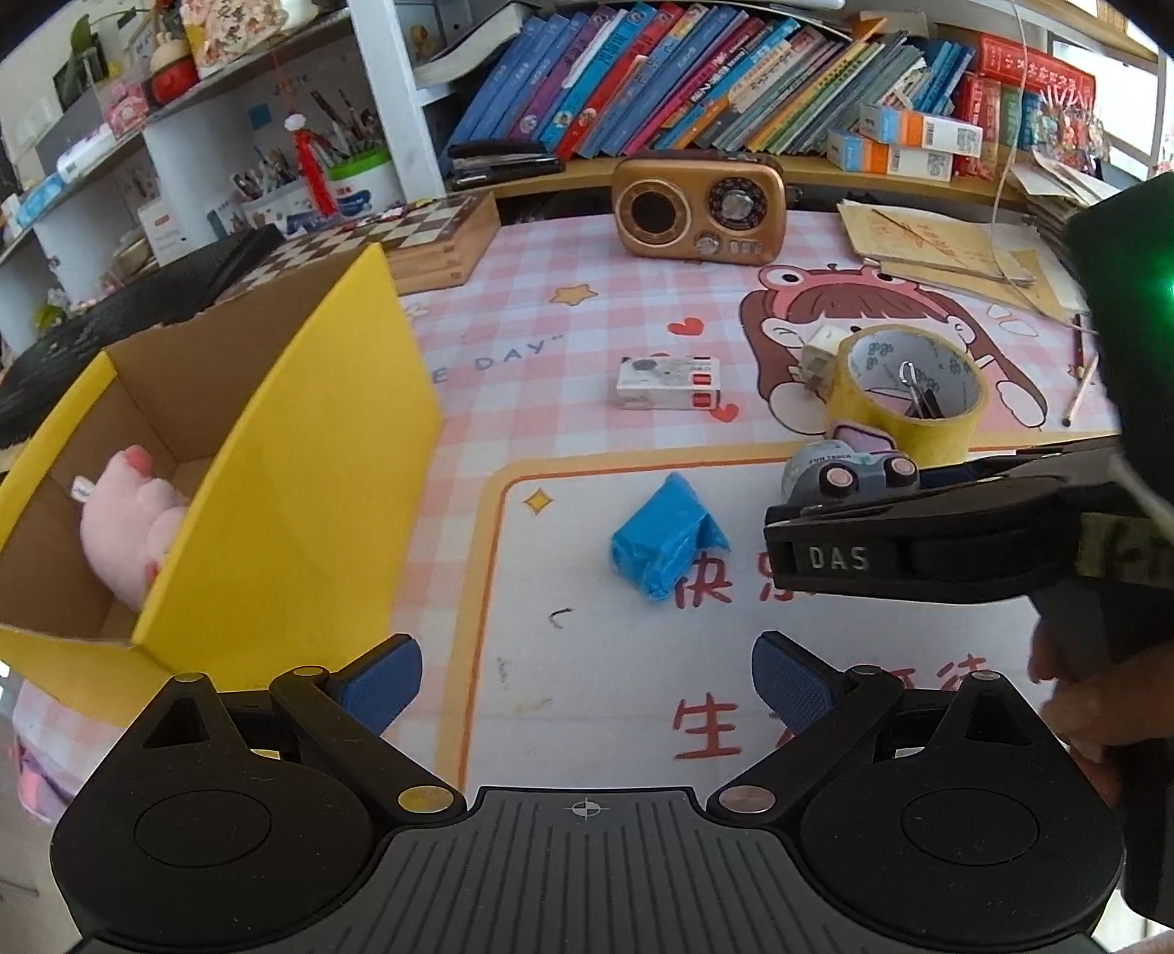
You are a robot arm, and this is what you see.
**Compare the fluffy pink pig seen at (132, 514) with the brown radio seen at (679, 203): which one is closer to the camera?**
The fluffy pink pig

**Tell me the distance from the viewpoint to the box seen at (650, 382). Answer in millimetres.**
288 millimetres

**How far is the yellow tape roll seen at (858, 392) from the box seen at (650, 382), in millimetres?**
110 millimetres

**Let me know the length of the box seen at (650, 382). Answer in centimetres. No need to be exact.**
6 centimetres

